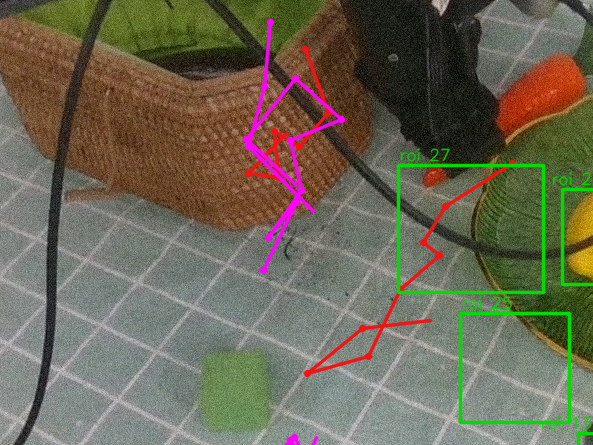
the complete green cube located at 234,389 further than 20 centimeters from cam Yes
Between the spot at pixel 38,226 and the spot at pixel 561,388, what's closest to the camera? spot at pixel 561,388
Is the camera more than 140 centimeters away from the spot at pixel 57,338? No
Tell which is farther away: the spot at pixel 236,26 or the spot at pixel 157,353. spot at pixel 157,353
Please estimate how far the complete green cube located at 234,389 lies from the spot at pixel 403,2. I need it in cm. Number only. 23.6
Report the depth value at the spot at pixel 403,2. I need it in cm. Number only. 47.2
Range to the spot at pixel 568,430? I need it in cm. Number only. 51.6
